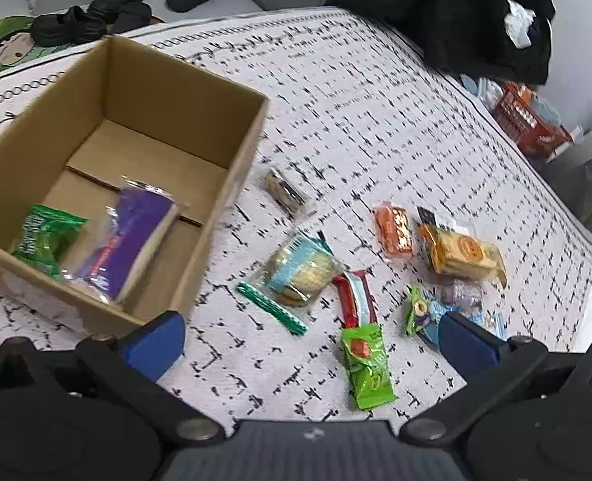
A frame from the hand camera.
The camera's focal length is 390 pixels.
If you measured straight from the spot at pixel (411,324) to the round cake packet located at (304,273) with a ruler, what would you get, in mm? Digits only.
100

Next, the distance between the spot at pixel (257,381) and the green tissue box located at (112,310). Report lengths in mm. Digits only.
Not in view

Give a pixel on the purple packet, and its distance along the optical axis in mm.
(128,247), 231 mm

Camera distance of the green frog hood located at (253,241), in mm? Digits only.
Not found

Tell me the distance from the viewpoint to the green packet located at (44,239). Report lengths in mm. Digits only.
219

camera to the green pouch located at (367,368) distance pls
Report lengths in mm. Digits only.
262

